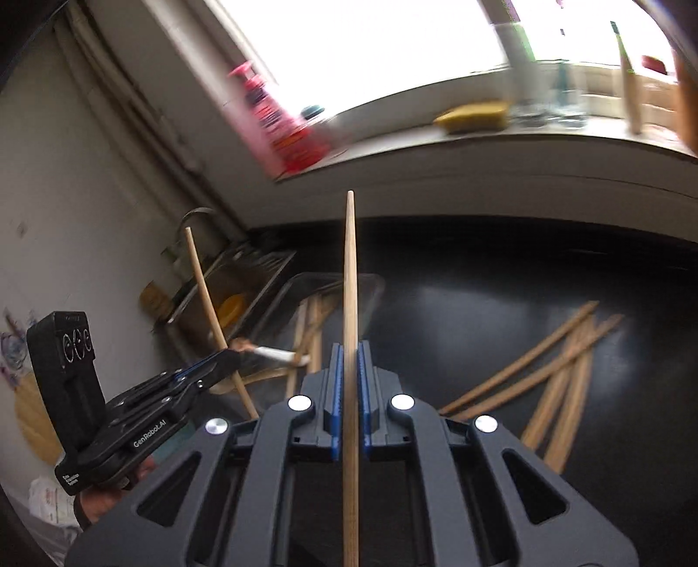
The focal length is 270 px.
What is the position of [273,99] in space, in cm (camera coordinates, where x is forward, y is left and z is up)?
(43.1, 15.7, 37.9)

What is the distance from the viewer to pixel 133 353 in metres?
0.87

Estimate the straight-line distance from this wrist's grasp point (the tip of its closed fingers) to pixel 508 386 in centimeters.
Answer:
22.0

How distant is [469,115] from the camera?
27.8 centimetres

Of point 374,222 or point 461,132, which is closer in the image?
point 461,132

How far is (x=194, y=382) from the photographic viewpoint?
14.9 cm

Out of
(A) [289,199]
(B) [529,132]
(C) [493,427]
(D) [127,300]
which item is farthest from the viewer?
(D) [127,300]

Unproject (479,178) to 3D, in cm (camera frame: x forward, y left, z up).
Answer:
(33.5, -18.7, 15.7)

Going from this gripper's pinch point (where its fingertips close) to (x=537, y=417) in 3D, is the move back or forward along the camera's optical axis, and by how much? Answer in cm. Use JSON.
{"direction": "forward", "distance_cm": 7.2}

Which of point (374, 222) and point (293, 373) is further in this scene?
point (374, 222)

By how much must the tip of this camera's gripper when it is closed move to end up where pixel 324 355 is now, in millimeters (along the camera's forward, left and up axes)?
(272, 41, -69)

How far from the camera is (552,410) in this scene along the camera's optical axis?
0.638ft

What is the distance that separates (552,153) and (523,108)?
0.07m

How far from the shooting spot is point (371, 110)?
1.353 ft

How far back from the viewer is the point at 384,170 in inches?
16.50

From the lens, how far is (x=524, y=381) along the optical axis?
0.24 m

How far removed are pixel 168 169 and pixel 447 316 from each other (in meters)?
1.09

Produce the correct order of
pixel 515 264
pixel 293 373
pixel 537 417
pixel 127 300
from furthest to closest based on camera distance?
pixel 127 300
pixel 293 373
pixel 515 264
pixel 537 417

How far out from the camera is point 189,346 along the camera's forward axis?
66.9cm

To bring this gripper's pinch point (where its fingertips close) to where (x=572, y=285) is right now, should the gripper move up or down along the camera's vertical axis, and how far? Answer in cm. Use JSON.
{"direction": "up", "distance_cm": 3.8}

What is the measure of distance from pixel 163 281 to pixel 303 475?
1039 millimetres

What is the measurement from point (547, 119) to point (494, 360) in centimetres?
32.1

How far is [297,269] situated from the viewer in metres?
0.61

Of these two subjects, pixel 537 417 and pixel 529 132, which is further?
pixel 529 132

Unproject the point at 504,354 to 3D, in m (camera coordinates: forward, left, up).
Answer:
(0.270, -0.181, -0.080)

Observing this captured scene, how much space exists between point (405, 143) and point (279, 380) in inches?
16.83

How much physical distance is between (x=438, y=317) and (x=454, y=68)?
1.273 feet
